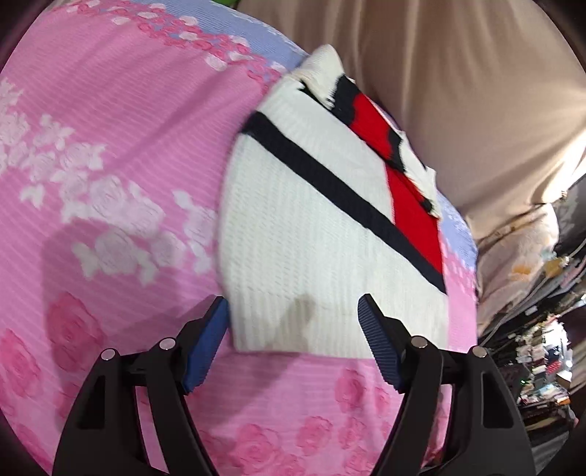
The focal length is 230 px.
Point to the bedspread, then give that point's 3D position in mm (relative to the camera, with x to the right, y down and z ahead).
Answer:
(110, 146), at (-123, -64, 107)

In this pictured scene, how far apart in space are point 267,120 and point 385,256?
20.2 centimetres

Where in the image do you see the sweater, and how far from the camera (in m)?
(311, 234), 0.190 m

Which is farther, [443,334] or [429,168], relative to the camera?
[429,168]

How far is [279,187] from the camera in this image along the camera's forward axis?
186mm

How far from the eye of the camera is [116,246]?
98 millimetres

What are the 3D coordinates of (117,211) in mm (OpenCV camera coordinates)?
(-101, -17, 103)

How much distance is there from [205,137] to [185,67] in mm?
113

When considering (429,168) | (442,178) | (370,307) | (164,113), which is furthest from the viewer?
(442,178)

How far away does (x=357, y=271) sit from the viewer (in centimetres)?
21.2

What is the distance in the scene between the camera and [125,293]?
0.094m

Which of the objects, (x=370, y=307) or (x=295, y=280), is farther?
(x=295, y=280)

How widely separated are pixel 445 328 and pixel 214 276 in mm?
426

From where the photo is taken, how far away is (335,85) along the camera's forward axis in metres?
0.324

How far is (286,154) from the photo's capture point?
20.5cm

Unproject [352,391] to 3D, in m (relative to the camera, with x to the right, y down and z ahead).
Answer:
(0.054, 0.133, 0.163)

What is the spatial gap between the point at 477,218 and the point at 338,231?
2.675ft

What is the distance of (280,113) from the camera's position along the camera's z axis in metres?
0.222

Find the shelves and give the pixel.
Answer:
(542,352)

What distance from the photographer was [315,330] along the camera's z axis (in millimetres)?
159
